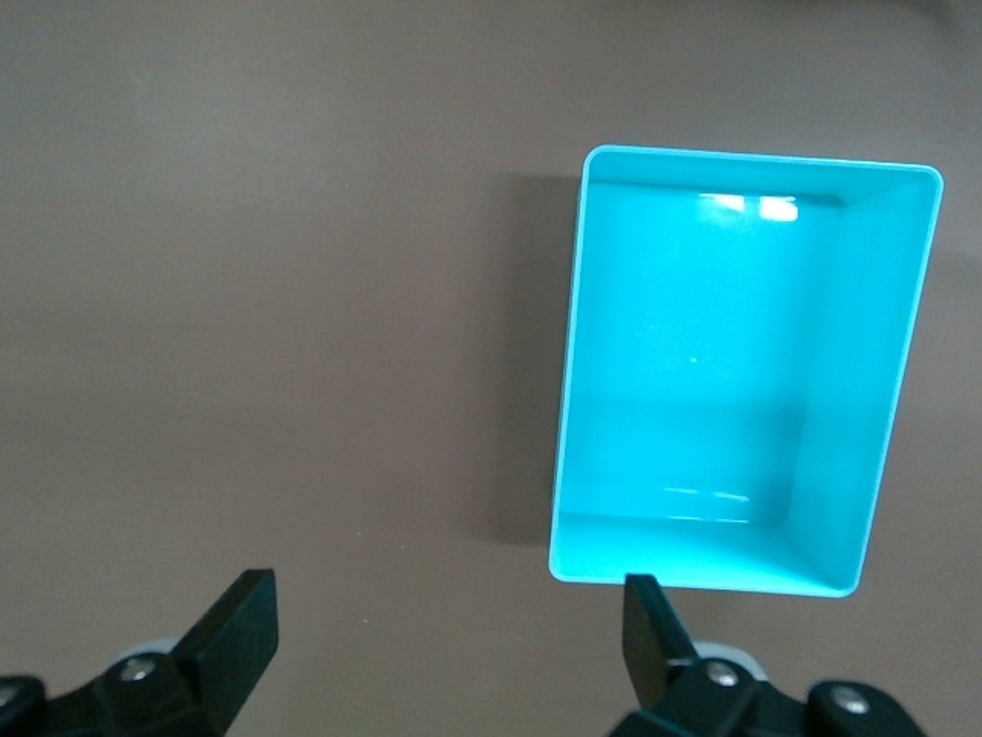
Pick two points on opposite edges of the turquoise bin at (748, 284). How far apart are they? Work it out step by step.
Real span ≈ 24.8 cm
Edge pixels: (567, 358), (900, 386)
Apparent span = √((900 - 567)² + (386 - 358)²) = 334 px
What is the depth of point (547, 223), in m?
0.50
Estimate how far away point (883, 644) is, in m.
0.57
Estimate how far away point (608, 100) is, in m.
0.47
